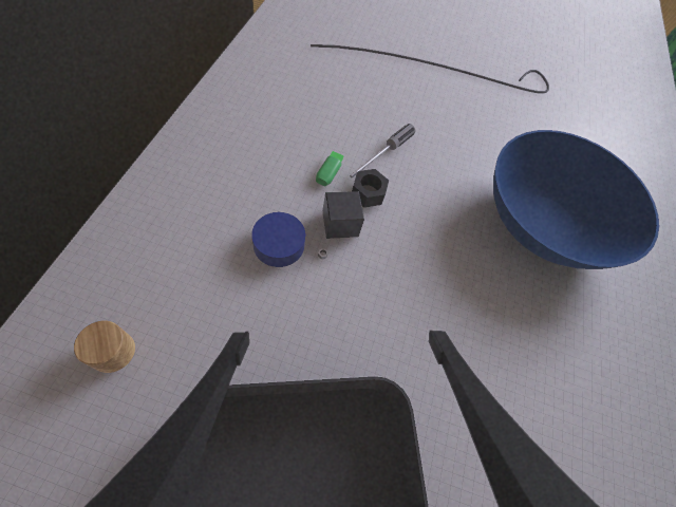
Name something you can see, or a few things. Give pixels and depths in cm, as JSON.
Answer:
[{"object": "screwdriver", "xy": [391, 144], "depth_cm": 49.4}, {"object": "nut", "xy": [322, 250], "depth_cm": 41.9}, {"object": "block", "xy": [342, 214], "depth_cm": 40.3}, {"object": "plug", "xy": [329, 169], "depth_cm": 45.9}, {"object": "cylinder", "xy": [278, 239], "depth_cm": 39.7}, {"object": "tray", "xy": [312, 447], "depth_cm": 32.8}]

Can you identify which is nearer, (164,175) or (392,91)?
(164,175)

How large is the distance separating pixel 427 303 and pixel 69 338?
340 mm

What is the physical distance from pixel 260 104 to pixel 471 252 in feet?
1.086

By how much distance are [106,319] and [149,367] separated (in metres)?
0.063

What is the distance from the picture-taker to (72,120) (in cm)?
65.0

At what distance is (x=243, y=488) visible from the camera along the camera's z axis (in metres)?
0.308

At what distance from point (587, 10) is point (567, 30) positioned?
101mm

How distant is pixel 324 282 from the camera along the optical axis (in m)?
0.405

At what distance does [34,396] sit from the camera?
32.2cm

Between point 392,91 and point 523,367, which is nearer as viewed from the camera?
point 523,367

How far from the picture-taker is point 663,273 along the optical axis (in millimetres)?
467

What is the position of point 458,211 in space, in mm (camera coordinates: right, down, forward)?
(147, -51, 472)

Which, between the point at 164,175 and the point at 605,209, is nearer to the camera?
the point at 164,175

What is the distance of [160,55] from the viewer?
0.808m

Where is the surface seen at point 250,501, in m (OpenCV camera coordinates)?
(-0.068, 0.194, 0.305)

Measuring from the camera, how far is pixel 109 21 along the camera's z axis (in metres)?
0.654

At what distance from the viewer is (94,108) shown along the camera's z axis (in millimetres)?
687
